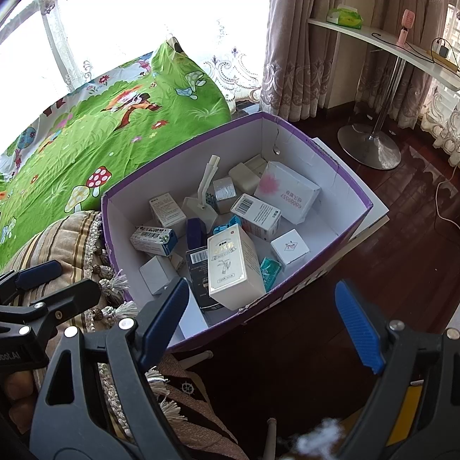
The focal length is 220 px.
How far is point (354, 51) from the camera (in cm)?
94.0
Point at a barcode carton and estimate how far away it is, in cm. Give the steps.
Location: (257, 212)
Edges: (232, 205), (277, 227)
Size in the image = √((277 − 232)² + (227 − 205)²) = 50 px
Physical size ≈ 7.5 cm
Depth = focal length × physical size ÷ size in the image = 220 × 7.5 ÷ 50 = 33.0 cm
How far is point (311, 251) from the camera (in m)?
0.338
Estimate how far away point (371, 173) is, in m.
1.099
